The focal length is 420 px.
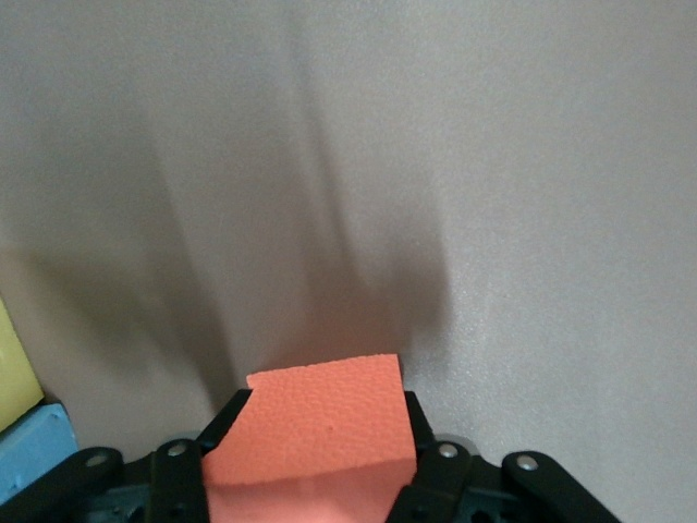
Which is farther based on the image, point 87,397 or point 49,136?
point 87,397

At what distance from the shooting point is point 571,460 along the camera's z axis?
0.17 m

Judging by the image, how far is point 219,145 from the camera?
13.5cm

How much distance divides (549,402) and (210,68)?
16.8 cm

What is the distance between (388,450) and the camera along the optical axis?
0.11 m

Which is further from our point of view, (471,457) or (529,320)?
(529,320)

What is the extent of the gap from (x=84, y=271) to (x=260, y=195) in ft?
0.23

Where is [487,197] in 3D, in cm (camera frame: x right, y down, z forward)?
(4.5, -2.3, 14.0)

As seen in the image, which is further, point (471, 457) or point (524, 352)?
point (524, 352)

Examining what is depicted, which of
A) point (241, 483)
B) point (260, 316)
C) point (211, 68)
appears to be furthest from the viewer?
point (260, 316)

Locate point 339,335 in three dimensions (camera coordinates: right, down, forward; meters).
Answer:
(-0.005, 0.025, 0.153)

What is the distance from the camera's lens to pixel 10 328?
0.15m

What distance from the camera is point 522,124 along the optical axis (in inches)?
5.27

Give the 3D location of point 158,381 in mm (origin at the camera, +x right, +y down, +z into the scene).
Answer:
(-73, 43, 158)

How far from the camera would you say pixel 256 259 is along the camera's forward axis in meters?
0.14

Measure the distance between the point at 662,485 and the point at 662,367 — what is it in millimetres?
55

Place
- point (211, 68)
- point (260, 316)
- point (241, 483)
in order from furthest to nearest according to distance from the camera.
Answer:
point (260, 316), point (211, 68), point (241, 483)

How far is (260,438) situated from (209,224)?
0.232ft

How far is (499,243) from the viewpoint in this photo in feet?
0.47

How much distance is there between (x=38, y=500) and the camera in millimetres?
86

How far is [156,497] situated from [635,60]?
17.3 cm

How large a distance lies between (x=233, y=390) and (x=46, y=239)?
84mm

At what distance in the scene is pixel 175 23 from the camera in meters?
0.13
